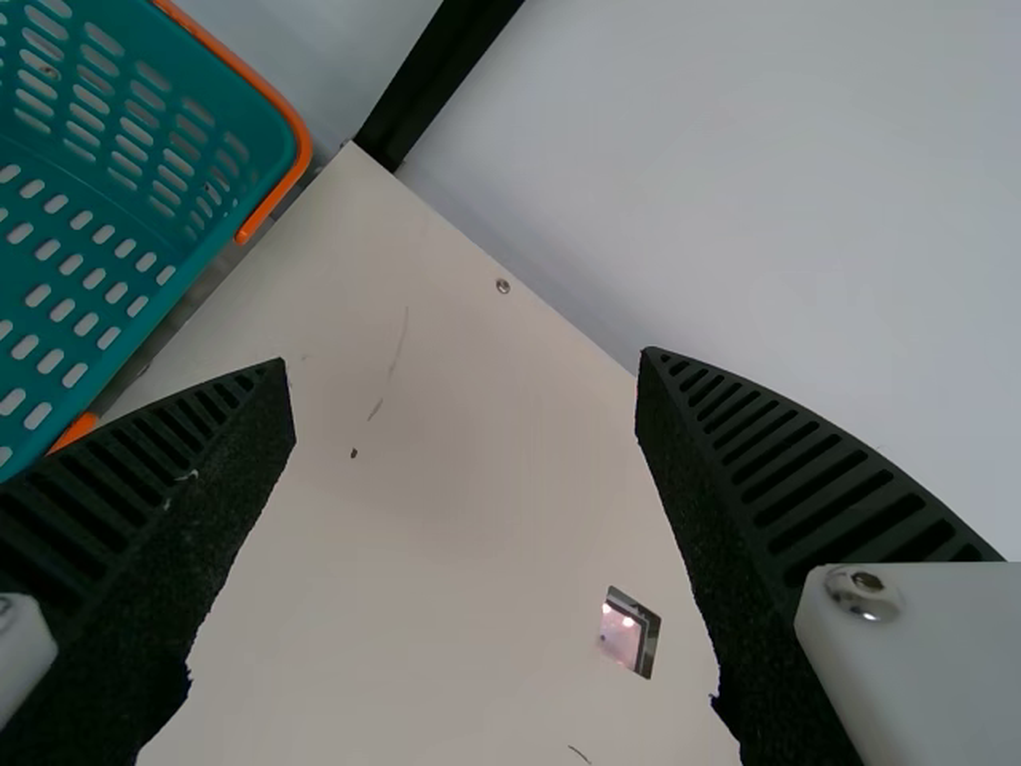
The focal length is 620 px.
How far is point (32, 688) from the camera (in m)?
0.063
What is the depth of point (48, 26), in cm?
40.3
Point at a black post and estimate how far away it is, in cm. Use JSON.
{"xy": [439, 74], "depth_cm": 44.8}
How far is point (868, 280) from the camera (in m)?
0.509
